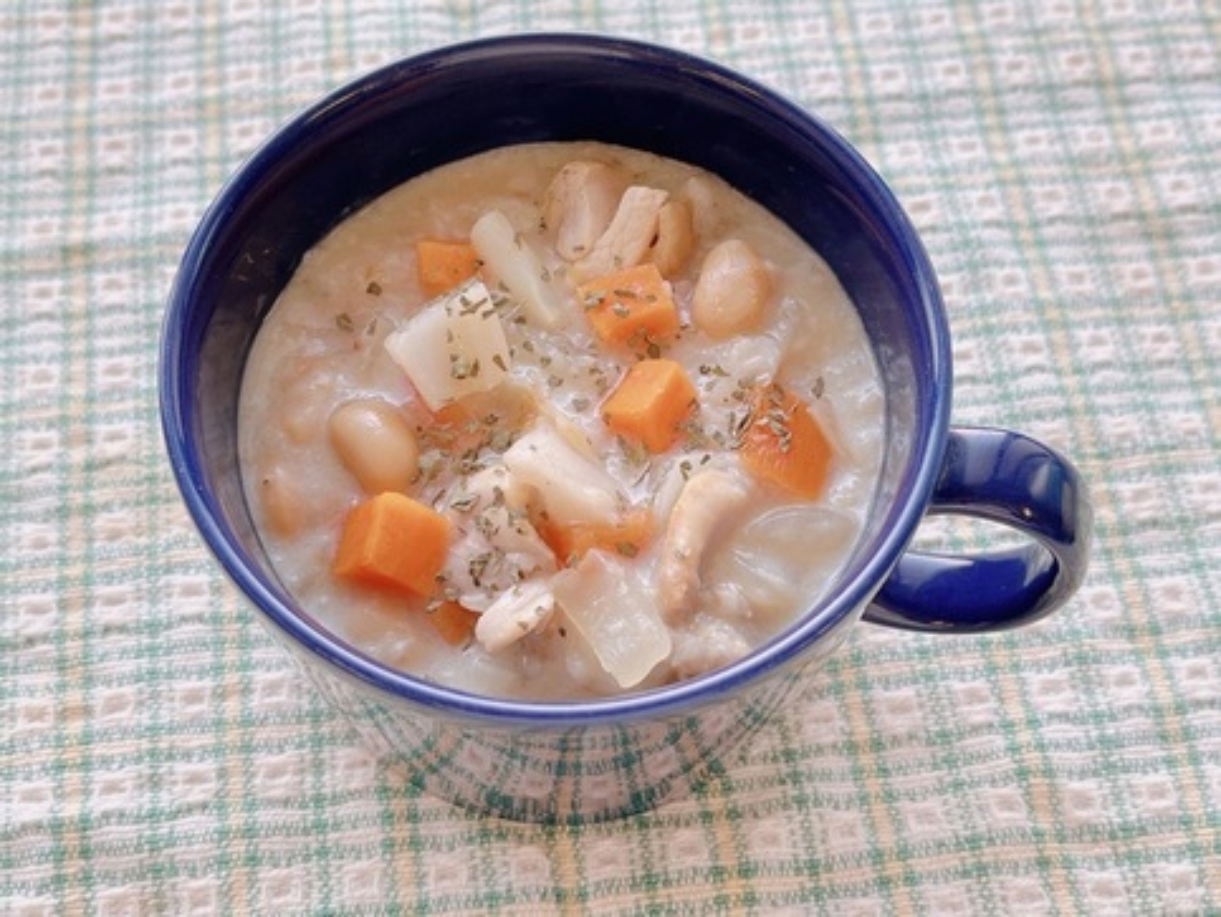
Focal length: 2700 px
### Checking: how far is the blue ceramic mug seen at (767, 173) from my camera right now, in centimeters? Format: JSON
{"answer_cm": 39.9}

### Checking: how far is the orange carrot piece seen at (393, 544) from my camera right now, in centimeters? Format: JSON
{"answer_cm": 36.9}

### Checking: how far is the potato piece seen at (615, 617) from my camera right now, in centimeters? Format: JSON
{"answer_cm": 36.5}

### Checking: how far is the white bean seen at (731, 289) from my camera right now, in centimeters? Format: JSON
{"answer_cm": 39.3}

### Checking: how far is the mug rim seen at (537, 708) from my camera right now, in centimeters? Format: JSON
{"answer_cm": 33.6}

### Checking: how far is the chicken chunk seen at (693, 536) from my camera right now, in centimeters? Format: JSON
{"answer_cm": 37.0}

